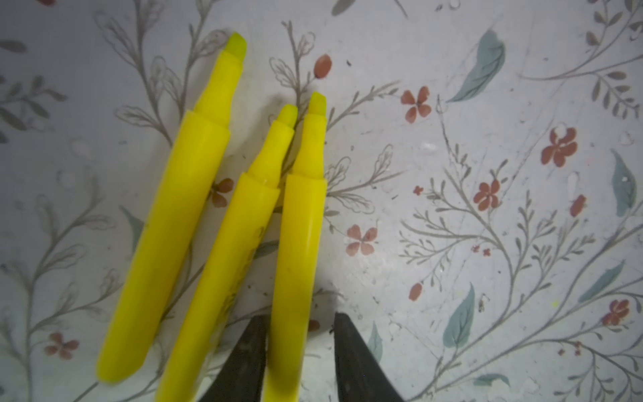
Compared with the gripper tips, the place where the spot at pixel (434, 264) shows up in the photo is higher.
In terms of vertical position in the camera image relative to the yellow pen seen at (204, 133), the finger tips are further down.
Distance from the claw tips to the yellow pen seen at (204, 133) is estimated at 8.1 centimeters.
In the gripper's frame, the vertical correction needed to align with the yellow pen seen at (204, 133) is 7.3 centimeters up.
